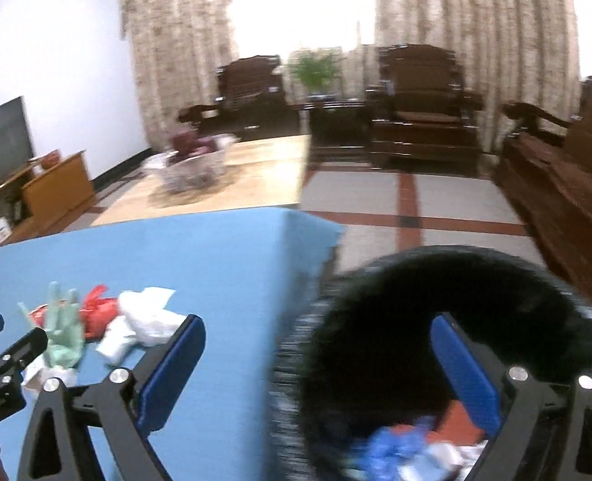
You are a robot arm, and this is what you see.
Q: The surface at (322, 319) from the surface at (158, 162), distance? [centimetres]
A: Estimated: 64.6 cm.
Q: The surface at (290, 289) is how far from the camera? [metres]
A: Looks like 0.356 m.
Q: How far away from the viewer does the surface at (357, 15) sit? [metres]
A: Roughly 1.925 m.
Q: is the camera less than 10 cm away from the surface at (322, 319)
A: No.
